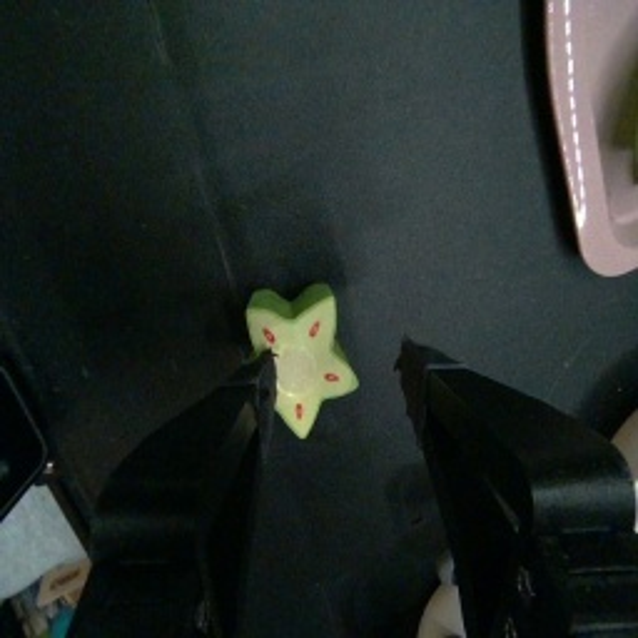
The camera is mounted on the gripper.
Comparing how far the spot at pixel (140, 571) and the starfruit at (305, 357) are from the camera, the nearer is the spot at pixel (140, 571).
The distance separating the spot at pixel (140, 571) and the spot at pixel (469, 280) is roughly 15 centimeters.
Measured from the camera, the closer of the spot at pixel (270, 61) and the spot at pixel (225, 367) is the spot at pixel (270, 61).
